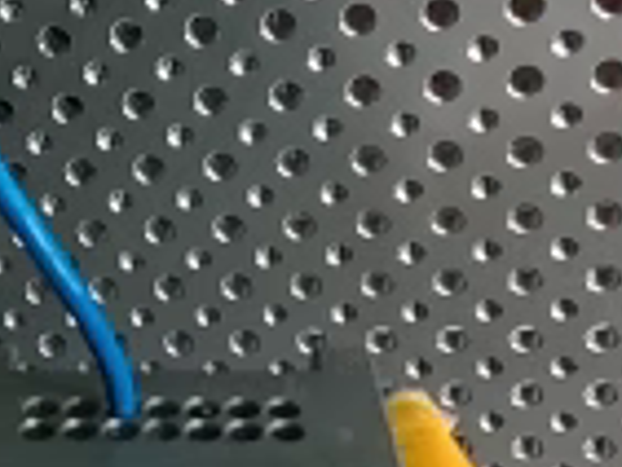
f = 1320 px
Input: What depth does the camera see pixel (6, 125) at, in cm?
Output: Approx. 36.2 centimetres.
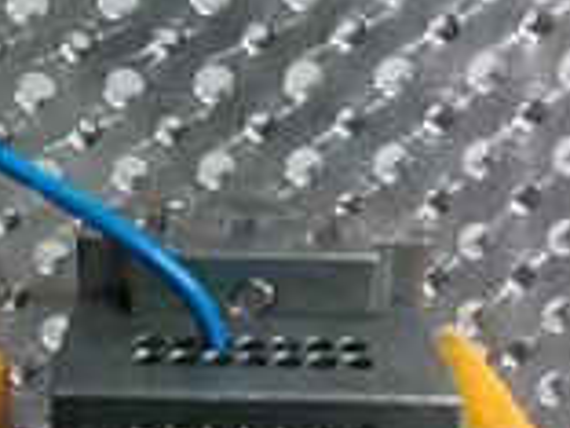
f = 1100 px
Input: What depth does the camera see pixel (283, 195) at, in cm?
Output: Approx. 25.3 centimetres.
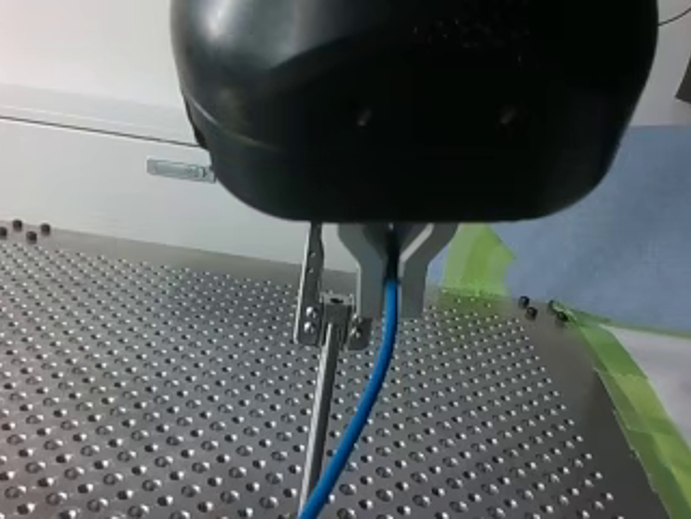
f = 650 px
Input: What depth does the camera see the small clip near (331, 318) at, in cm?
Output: Approx. 27.1 centimetres.
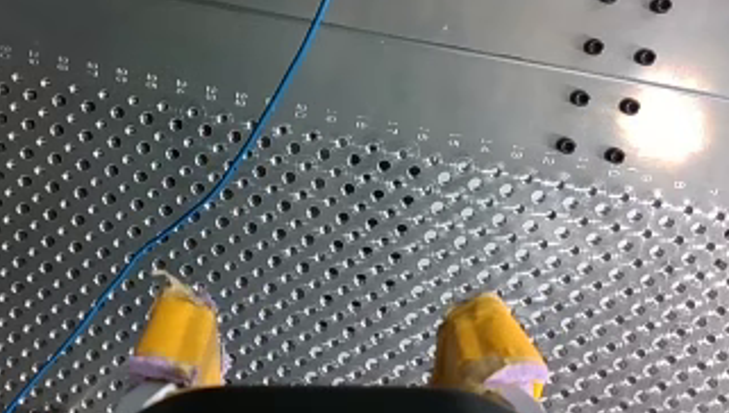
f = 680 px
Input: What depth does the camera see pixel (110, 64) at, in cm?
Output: Approx. 43.7 centimetres.
